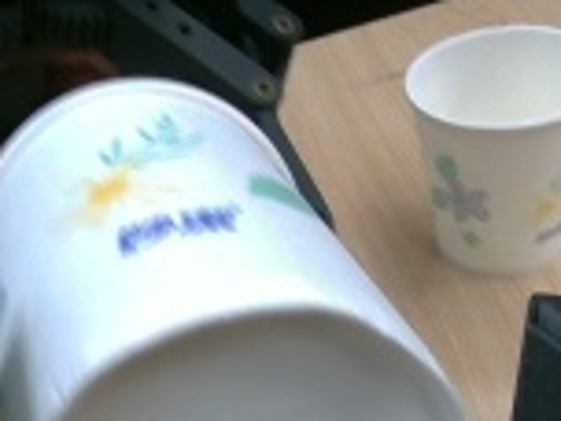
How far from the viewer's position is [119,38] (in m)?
0.188

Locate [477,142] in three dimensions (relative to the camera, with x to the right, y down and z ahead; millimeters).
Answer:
(68, -23, 299)

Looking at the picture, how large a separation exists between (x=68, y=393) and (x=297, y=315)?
0.081 feet

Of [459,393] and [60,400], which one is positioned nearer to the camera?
[60,400]

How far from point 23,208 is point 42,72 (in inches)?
3.84

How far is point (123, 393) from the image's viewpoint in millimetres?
79

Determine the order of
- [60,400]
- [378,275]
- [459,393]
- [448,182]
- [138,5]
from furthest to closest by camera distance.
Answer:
1. [378,275]
2. [448,182]
3. [459,393]
4. [138,5]
5. [60,400]

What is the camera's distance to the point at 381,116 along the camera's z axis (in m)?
0.456

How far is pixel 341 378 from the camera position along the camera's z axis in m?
0.086

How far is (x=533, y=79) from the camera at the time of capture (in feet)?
1.137

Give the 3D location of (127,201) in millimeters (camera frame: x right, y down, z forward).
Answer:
(-19, -1, 101)

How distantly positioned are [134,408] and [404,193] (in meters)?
0.329

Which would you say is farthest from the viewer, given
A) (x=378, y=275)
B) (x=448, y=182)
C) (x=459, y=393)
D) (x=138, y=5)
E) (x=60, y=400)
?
(x=378, y=275)

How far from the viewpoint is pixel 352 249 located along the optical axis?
37.4 cm

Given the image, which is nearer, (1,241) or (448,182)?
(1,241)

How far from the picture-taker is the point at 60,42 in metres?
0.191

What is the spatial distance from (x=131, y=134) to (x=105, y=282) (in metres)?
0.033

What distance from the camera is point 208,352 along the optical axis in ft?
0.265

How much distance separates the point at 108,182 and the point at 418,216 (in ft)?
0.959

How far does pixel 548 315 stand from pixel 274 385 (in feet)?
0.107

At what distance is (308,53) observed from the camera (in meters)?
0.528

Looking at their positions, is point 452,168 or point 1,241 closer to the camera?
point 1,241

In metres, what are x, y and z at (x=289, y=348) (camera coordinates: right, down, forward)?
(0.001, 0.014, 0.083)
